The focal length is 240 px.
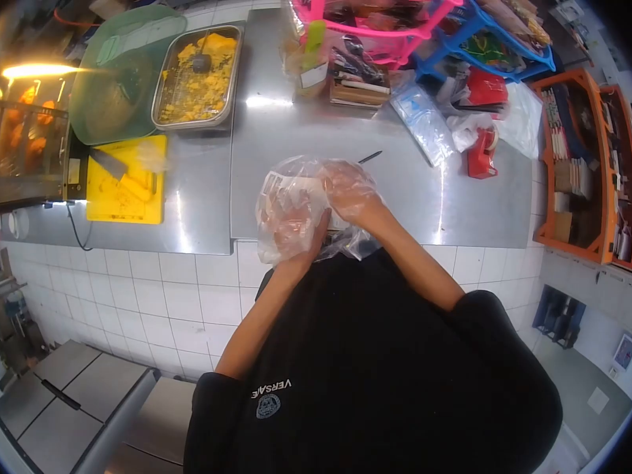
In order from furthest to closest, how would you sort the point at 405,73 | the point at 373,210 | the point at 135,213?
the point at 135,213, the point at 405,73, the point at 373,210

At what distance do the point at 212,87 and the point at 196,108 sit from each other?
69 mm

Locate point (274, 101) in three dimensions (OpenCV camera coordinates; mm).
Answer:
(-98, -340, 535)

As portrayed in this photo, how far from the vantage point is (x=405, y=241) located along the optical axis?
14.75 inches

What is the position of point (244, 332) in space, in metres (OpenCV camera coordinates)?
(-0.124, 0.168, 0.387)

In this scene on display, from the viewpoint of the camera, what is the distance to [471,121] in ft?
1.621

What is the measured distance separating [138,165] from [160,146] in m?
0.086

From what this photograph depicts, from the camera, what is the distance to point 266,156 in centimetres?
60.1

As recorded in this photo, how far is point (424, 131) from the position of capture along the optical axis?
54.6 cm

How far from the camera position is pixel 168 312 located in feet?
4.897

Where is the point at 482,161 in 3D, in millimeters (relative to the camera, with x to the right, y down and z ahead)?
(461, -207, 529)

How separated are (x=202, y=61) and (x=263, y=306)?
585 mm

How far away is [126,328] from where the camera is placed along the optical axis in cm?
149.4

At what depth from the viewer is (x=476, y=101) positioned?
45.5 cm

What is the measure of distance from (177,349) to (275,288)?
5.658 ft

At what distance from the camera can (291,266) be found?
42.9 centimetres

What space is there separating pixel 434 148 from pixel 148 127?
2.519ft

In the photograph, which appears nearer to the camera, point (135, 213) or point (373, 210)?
point (373, 210)

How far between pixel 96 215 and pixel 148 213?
0.240 meters

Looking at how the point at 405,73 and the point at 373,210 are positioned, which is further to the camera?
the point at 405,73

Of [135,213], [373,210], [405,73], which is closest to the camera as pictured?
[373,210]

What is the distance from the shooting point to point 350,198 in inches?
14.96
